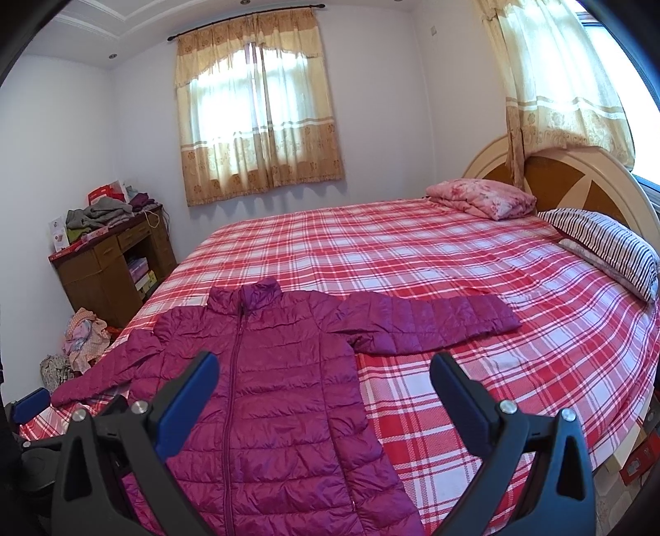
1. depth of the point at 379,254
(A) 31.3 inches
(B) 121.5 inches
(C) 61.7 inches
A
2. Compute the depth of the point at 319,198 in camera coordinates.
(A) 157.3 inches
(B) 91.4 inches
B
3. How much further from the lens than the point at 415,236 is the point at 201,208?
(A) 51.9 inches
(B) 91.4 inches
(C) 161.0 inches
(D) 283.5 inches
A
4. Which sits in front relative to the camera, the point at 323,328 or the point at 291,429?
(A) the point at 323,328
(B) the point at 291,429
B
